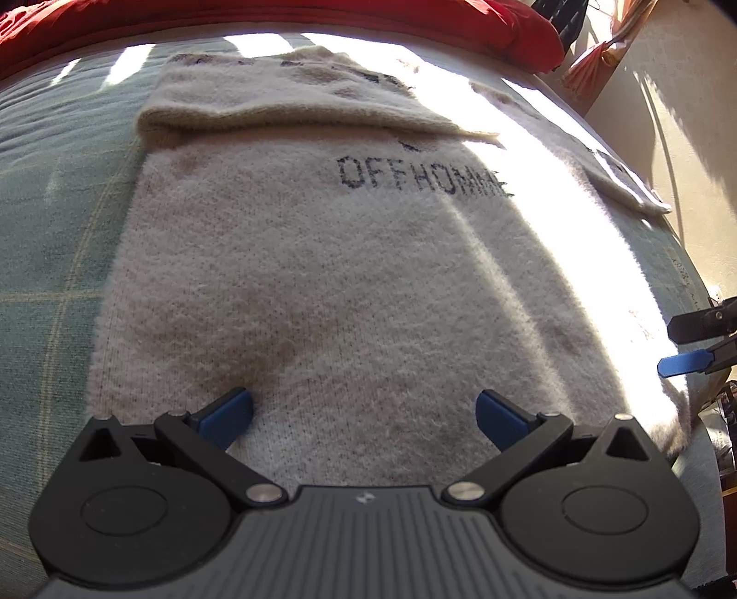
Report the depth value at pixel x=406, y=366. Measure in cm.
Answer: 16.2 cm
how far away is pixel x=544, y=380 from the camera in this shot
Measure in cm.
Answer: 18.0 cm
Please tell me the depth of pixel x=415, y=418 as seen from the camera. Measure in cm.
Answer: 15.1 cm
How far away from the viewer does pixel x=457, y=458 sit (cm)?
Answer: 14.6 cm
What's the depth of pixel x=201, y=565 in this frame (cm)?
Answer: 3.8 cm
closer to camera: pixel x=92, y=160 or pixel x=218, y=340?
Answer: pixel x=218, y=340
